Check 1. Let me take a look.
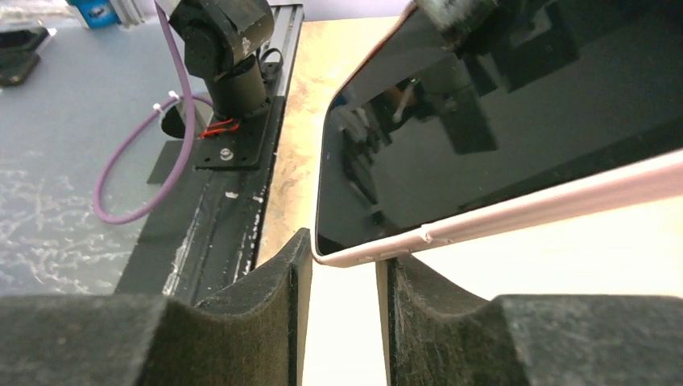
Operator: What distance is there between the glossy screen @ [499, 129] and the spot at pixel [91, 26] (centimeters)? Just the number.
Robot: 75.4
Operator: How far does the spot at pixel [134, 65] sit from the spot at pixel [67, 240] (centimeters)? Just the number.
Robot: 30.6
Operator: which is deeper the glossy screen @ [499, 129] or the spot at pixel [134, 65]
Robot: spot at pixel [134, 65]
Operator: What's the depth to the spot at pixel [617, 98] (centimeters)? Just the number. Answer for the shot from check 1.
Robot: 5.4
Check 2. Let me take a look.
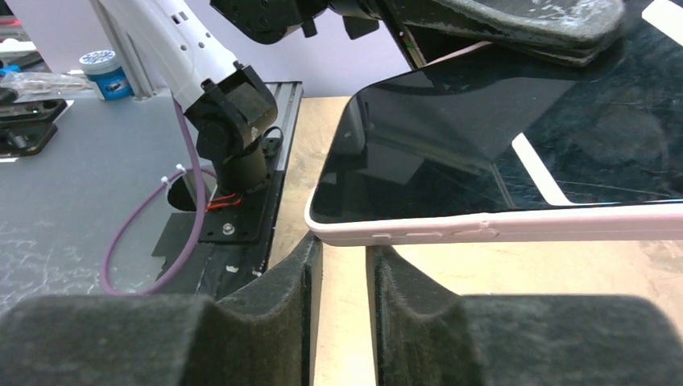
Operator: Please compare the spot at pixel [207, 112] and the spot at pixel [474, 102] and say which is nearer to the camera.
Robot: spot at pixel [474, 102]
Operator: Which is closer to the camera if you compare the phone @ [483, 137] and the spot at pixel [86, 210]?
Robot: phone @ [483, 137]
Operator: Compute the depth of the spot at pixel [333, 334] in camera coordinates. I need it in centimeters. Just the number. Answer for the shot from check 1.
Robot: 26.3
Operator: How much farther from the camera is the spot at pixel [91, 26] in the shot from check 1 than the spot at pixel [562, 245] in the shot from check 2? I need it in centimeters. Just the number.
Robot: 21.1
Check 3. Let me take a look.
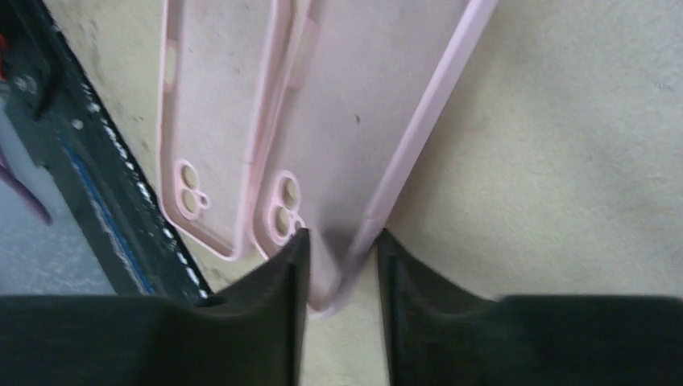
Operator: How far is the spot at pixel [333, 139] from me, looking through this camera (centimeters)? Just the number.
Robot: 15.5
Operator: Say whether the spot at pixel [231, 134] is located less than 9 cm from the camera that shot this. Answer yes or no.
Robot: No
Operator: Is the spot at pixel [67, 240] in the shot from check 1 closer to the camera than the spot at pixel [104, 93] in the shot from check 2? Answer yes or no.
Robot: Yes
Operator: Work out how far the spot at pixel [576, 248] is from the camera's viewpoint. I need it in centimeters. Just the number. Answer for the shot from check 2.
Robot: 37.6
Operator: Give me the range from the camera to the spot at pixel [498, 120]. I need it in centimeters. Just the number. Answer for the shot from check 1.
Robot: 7.2
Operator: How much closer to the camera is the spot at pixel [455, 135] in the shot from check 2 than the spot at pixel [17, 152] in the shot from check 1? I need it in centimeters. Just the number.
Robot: 30.4
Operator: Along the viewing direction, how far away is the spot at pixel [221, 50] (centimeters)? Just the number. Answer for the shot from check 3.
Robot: 18.1
